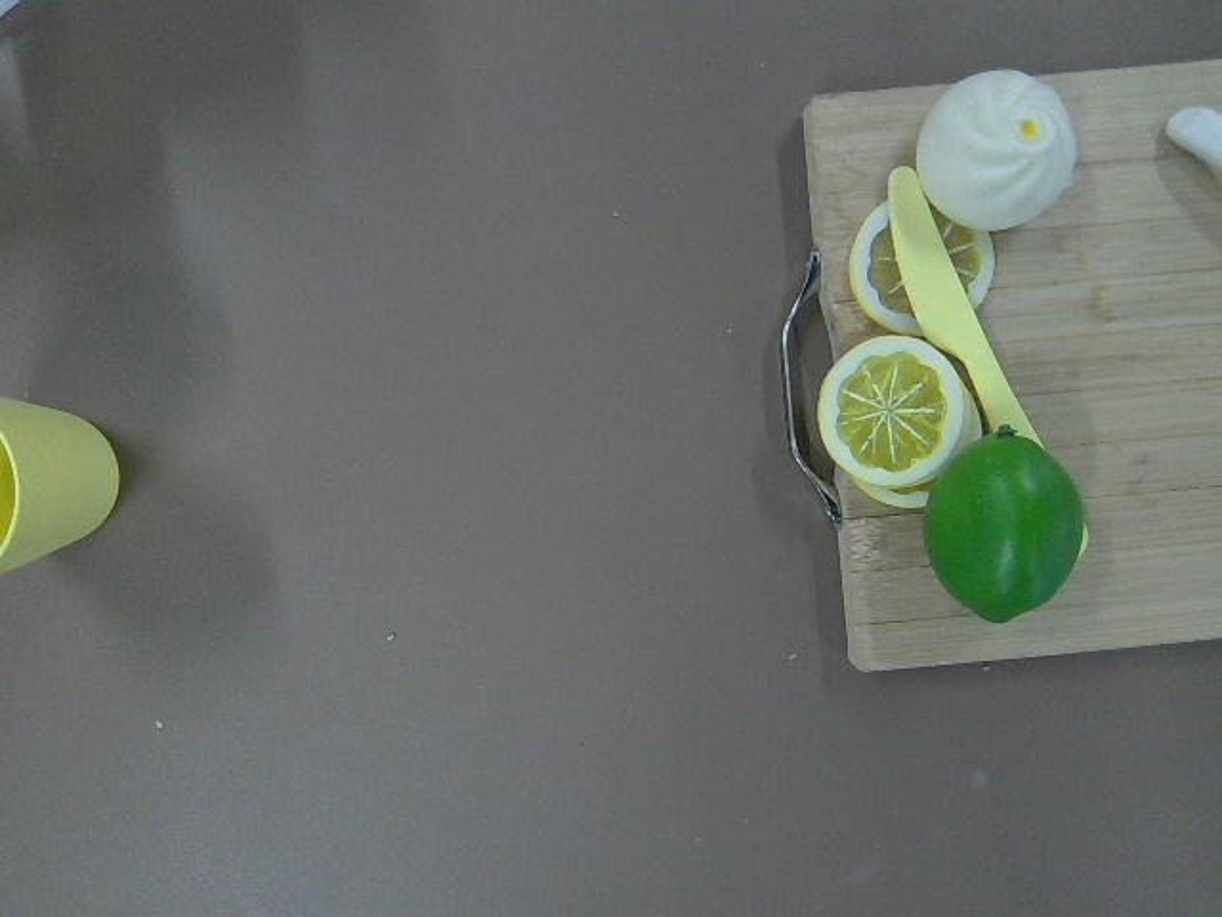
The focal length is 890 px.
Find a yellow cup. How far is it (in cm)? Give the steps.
Position in the image: (58, 463)
Edge pixels: (59, 411), (59, 549)
Apparent size = 549 - 411 = 138 px
Real size ~ 5.5 cm
Distance from the camera = focal length * real size / apparent size = 890 * 5.5 / 138 = 35.5 cm
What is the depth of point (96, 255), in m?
0.380
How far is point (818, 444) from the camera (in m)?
0.381
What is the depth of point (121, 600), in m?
0.386
